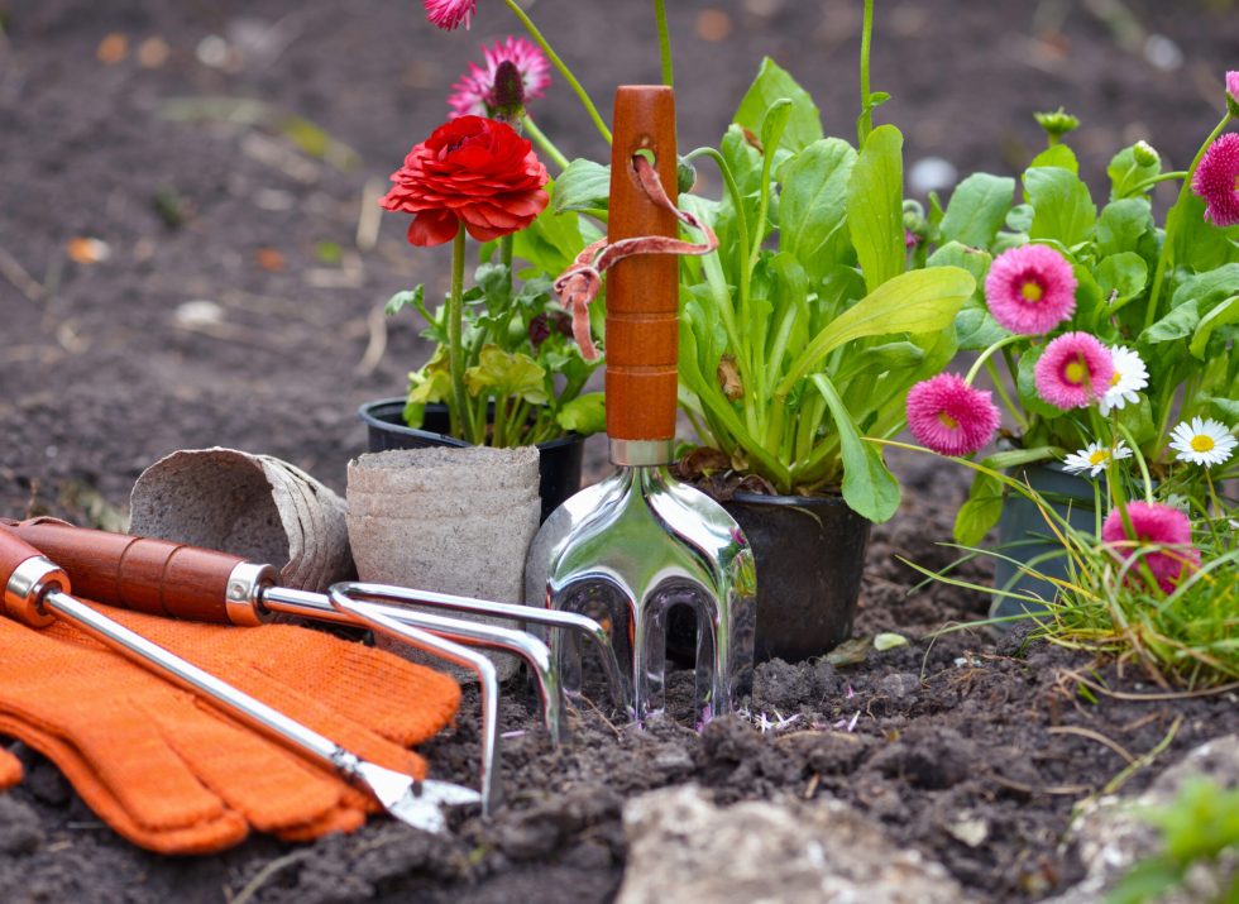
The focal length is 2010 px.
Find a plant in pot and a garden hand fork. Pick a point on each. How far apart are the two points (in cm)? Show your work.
Plant in pot: pixel (501, 307), depth ≈ 84.3 cm
Garden hand fork: pixel (642, 501), depth ≈ 76.7 cm
Difference across the image ≈ 9.9 cm
Depth difference = 84.3 − 76.7 = 7.6 cm
Straight-line distance = √(difference across the image² + depth difference²) = √(9.9² + 7.6²) = 12.5 cm
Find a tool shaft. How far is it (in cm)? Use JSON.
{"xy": [644, 274], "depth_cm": 74.1}
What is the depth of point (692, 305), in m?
0.82
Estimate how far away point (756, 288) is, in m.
0.82
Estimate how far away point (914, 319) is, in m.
0.77
